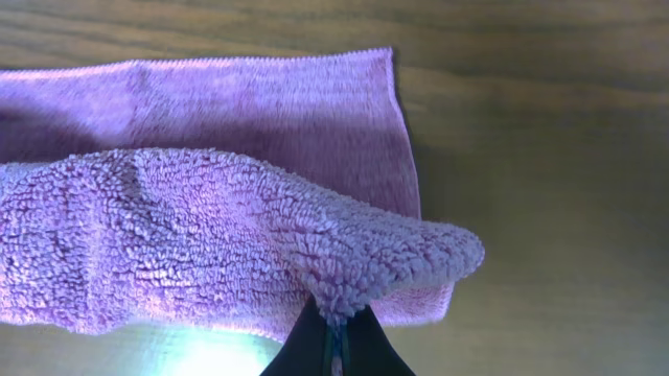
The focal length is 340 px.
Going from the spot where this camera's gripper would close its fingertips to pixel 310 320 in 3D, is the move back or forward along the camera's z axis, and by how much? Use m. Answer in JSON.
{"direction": "back", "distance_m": 0.024}

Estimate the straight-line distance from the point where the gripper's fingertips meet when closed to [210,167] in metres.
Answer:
0.071

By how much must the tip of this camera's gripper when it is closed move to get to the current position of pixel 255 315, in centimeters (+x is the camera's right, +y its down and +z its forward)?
(-2.8, 1.4, 3.2)

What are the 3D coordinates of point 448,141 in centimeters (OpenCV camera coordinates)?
(6.2, -2.4, 17.7)

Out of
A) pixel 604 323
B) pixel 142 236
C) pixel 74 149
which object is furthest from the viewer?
pixel 74 149

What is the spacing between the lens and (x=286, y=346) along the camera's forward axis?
61 mm

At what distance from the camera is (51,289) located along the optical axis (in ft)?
0.456

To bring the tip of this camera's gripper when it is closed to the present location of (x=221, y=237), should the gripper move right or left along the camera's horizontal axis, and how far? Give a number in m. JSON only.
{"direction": "left", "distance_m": 0.042}

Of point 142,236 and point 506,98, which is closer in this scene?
point 142,236

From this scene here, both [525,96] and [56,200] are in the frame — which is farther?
[525,96]

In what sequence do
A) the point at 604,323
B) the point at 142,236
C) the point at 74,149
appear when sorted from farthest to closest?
the point at 74,149 > the point at 604,323 > the point at 142,236

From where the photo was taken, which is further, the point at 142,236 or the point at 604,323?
the point at 604,323

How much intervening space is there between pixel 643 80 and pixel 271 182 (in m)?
0.202

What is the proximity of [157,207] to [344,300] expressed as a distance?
0.314ft

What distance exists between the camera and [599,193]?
0.560ft

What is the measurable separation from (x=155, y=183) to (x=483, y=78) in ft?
0.554

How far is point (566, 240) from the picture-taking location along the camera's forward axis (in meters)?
0.168

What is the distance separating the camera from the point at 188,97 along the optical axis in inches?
7.33

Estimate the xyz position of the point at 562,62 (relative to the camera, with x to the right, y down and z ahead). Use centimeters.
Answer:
(12.5, -6.7, 18.1)

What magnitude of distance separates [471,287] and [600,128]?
0.107 metres

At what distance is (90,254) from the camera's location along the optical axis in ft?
0.448

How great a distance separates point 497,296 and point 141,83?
0.719 ft

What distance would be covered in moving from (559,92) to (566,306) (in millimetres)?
110

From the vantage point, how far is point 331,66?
0.185 m

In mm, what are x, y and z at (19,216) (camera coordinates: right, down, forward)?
(-130, 13, 139)

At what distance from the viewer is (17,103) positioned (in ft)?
0.619

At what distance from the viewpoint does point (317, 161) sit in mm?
179
